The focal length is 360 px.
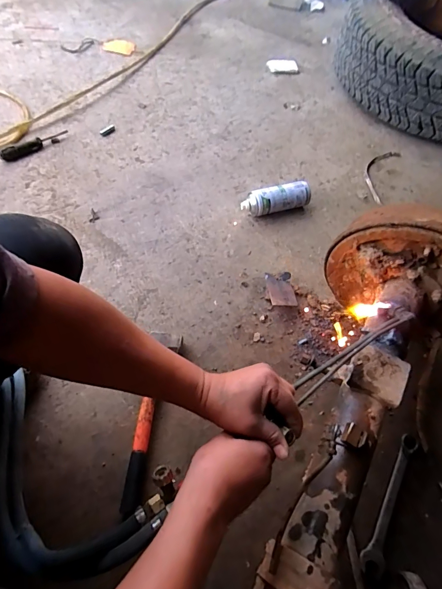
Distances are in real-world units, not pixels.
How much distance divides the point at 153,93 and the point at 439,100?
2.758 feet

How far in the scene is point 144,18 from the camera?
1.33 metres

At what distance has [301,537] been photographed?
46.2 cm

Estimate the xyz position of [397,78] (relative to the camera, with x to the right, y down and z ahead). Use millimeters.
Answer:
(494, -605, 1005)

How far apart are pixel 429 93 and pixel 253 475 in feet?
3.59

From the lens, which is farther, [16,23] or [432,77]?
[16,23]

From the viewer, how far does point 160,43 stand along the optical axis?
4.169 ft

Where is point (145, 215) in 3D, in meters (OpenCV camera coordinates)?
(-0.194, -0.203, 0.919)

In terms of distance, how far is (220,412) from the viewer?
1.368ft

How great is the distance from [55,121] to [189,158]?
409 millimetres

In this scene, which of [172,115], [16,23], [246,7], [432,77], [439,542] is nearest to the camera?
[439,542]

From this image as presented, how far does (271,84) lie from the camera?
1202 mm

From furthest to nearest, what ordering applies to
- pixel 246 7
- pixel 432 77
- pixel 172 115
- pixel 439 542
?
pixel 246 7 → pixel 172 115 → pixel 432 77 → pixel 439 542

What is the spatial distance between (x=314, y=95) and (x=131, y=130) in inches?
24.23

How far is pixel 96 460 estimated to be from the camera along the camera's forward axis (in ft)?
2.10

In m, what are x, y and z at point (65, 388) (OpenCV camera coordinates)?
(-0.305, 0.184, 0.705)

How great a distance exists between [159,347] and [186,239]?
539 millimetres

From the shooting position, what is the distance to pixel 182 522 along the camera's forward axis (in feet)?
1.09

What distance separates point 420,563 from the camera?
23.37 inches

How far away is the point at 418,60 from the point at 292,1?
721mm

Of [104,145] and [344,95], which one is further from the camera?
[344,95]

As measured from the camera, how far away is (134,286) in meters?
0.82

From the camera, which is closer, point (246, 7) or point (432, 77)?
point (432, 77)
